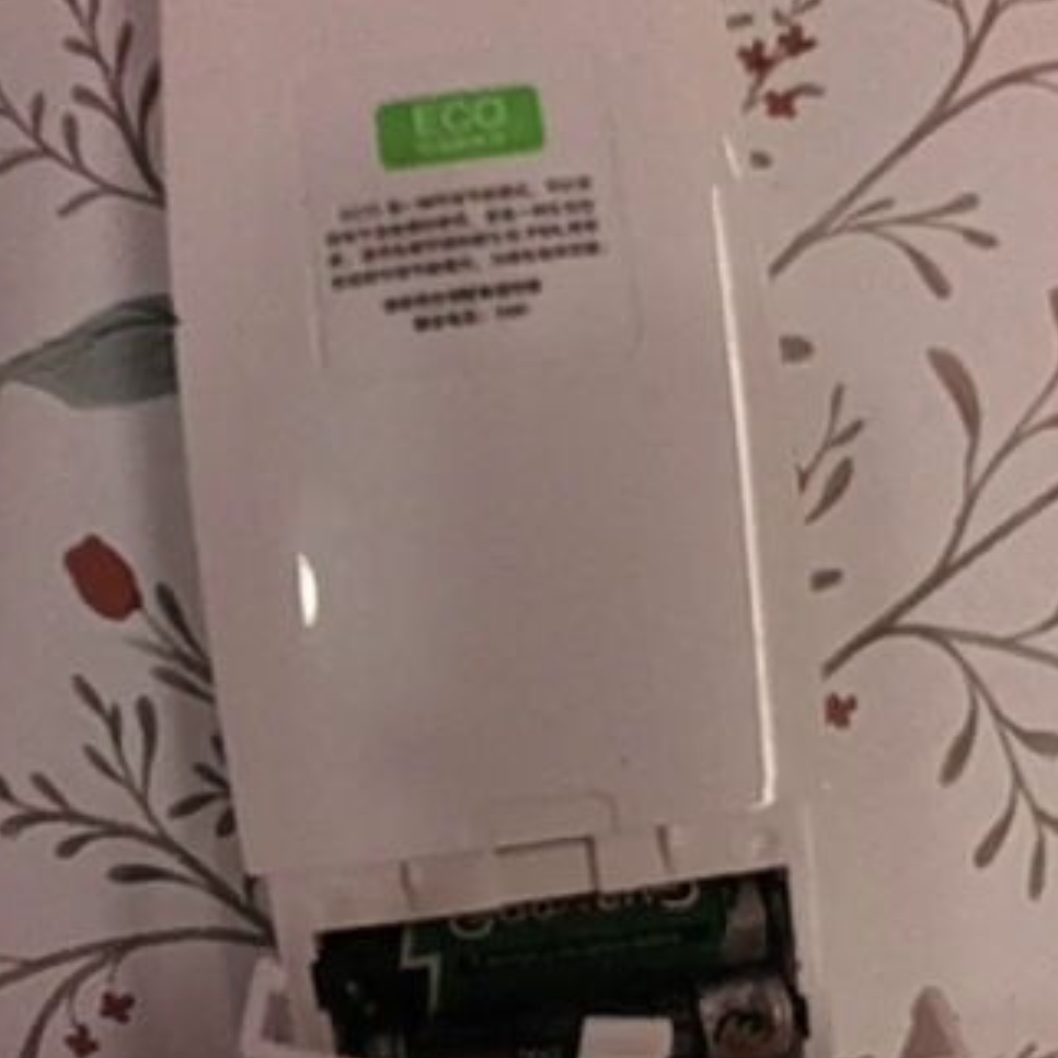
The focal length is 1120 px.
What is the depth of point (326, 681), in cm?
9.5
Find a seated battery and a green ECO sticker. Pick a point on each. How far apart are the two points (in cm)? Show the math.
Seated battery: at (497, 990), depth: about 10.0 cm
Green ECO sticker: at (481, 123), depth: about 9.4 cm
Gap across the image: about 7.9 cm
Depth gap = 10.0 - 9.4 = 0.6 cm
Straight-line distance = sqrt(gap across the image^2 + depth gap^2) = sqrt(7.9^2 + 0.6^2) = 7.9 cm
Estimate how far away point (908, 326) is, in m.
0.117
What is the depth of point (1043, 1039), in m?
0.121
